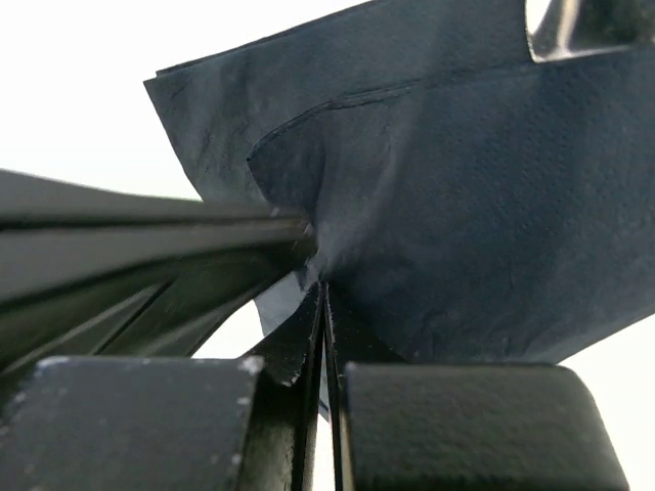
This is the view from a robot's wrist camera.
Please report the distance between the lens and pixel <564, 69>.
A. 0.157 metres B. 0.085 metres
B. 0.085 metres
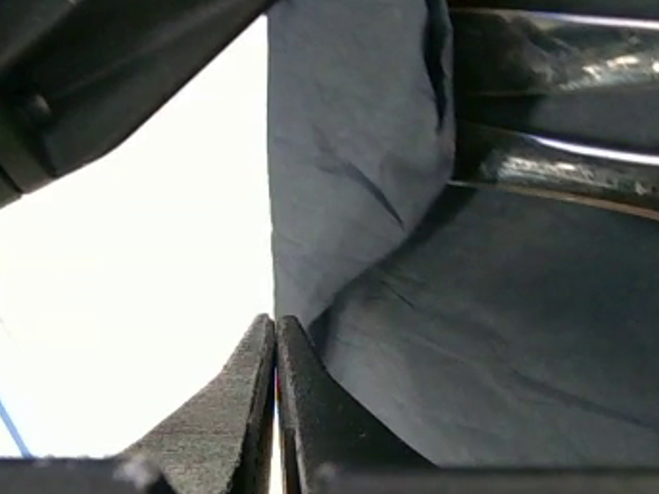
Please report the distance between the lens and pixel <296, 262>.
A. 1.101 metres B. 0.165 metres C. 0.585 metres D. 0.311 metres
B. 0.165 metres
